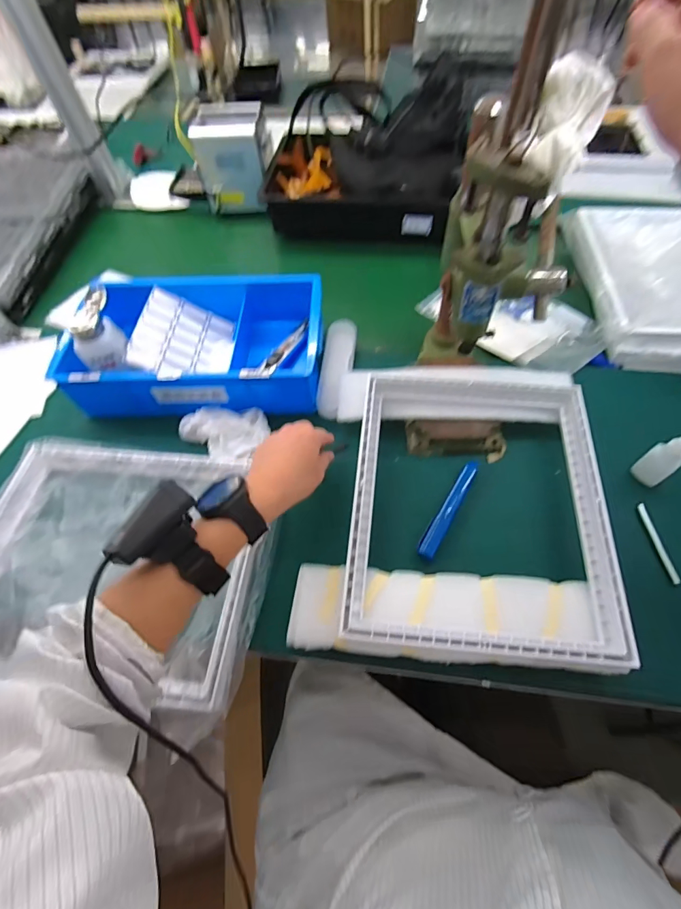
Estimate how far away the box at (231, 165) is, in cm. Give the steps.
Opposite edges: (226, 102), (226, 214)
Physical size ≈ 22.3 cm
Size in the image = 214 − 102 = 112 px
Focal length ≈ 410 px
Depth = focal length × physical size / size in the image = 410 × 22.3 / 112 = 81.6 cm
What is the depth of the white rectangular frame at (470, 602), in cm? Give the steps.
Opposite edges: (489, 367), (487, 663)
Physical size ≈ 34.1 cm
Size in the image = √((489 − 487)² + (663 − 367)²) = 296 px
Depth = focal length × physical size / size in the image = 410 × 34.1 / 296 = 47.2 cm
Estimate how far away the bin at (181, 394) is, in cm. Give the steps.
Opposite edges: (57, 347), (323, 345)
Physical size ≈ 39.2 cm
Size in the image = √((323 − 57)² + (347 − 345)²) = 266 px
Depth = focal length × physical size / size in the image = 410 × 39.2 / 266 = 60.4 cm
